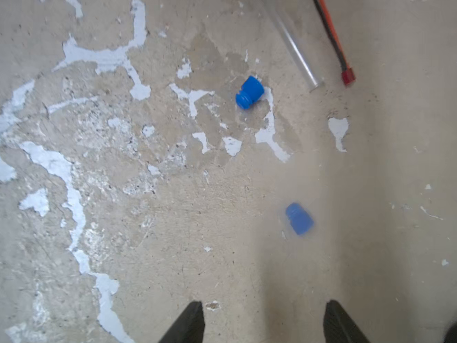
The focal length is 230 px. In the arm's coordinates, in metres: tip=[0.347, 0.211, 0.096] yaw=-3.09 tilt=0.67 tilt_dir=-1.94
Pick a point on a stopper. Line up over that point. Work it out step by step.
Stopper: pixel (298, 218)
Going straight down, the gripper lands at: (230, 271)
Offset right in the image ≈ 0.050 m
Offset up in the image ≈ 0.037 m
Image right, in the arm's axes = (cos(yaw), sin(yaw)) = (cos(-3.09), sin(-3.09)) = (-0.999, -0.052)
Image up, in the arm's axes = (-sin(yaw), cos(yaw)) = (0.052, -0.999)
Move = offset right * image right + offset up * image up = 0.050 * (-0.999, -0.052) + 0.037 * (0.052, -0.999) = (-0.048, -0.040) m
Goal = tip + move = (0.347, 0.211) + (-0.048, -0.040) = (0.299, 0.171) m
Length of the move = sqrt((-0.048)^2 + (-0.040)^2) = 0.062 m
Lined up already (within 0.02 m)? 0.062 >= 0.02, so no
